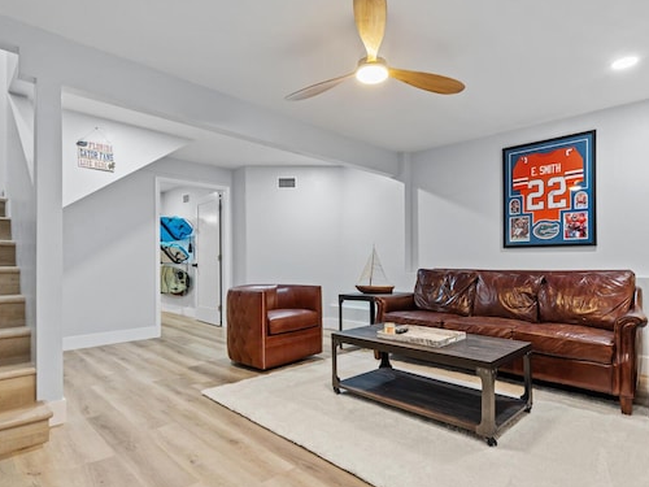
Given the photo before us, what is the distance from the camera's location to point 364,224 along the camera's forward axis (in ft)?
18.4

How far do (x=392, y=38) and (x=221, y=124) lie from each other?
159cm

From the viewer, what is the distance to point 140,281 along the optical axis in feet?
16.7

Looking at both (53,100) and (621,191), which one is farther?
(621,191)

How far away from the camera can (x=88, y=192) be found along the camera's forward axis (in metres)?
4.10

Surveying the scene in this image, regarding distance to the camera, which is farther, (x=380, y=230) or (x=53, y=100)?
(x=380, y=230)

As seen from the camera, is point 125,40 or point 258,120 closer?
point 125,40

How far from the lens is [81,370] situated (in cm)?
367

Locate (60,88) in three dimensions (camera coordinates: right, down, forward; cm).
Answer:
(-162, -95, 257)

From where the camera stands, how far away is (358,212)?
5.67m

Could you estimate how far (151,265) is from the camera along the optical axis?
5.18 m

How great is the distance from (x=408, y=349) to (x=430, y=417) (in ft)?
1.36

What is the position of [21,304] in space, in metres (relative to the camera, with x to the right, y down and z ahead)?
(-1.99, 0.41, 2.74)

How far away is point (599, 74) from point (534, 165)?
1179 mm

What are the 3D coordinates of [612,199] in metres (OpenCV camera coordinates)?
(2.61, -0.40, 3.35)

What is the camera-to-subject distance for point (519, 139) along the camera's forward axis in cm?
396

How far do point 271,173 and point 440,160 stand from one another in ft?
8.14

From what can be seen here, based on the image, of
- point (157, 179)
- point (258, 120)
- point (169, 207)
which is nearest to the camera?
point (258, 120)

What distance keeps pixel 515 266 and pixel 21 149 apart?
4368 millimetres

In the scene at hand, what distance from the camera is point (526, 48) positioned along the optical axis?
246cm

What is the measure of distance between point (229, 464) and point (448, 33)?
269cm

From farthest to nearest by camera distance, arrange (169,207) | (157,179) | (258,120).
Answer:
(169,207)
(157,179)
(258,120)

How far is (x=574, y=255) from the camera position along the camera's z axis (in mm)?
3599
